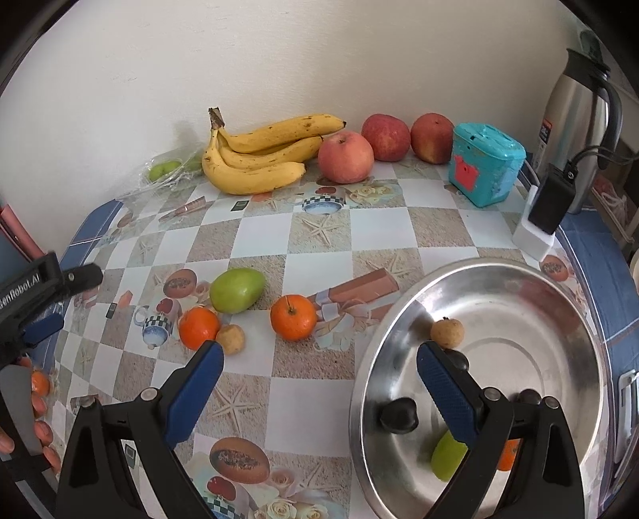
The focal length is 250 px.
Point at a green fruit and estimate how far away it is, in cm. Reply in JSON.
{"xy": [236, 289], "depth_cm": 20.1}
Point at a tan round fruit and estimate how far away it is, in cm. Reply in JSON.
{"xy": [447, 332], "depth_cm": 15.9}
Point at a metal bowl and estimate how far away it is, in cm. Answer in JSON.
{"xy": [507, 359], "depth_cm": 15.3}
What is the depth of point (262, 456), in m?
0.146
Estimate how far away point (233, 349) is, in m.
0.187
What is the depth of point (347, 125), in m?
0.364
